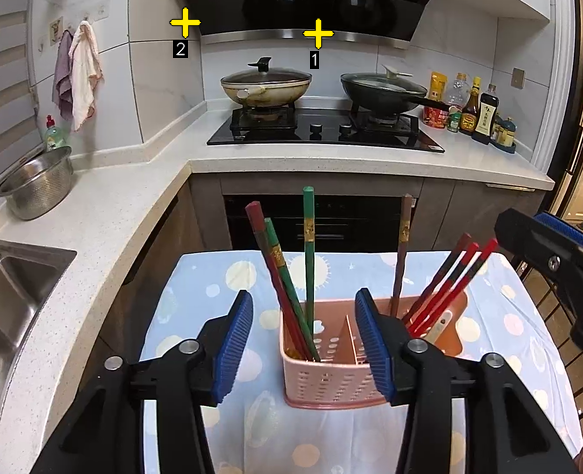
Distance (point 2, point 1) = 0.534 meters
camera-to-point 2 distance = 0.722 meters
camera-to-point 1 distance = 0.850 meters
